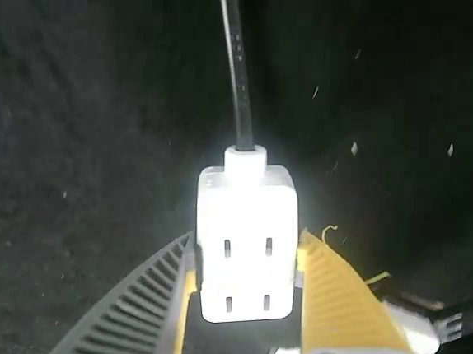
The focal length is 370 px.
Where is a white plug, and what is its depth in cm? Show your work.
Location: (246, 201)
Opposite edges: (197, 235), (297, 232)
Size in pixels = √((297 − 197)² + (235 − 232)²) = 100 px
True size ≈ 3.1 cm
Distance from the camera = focal length × true size ÷ size in pixels = 370 × 3.1 ÷ 100 = 11.5 cm
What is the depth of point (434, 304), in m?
0.215
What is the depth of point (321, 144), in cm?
14.0
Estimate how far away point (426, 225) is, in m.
0.173
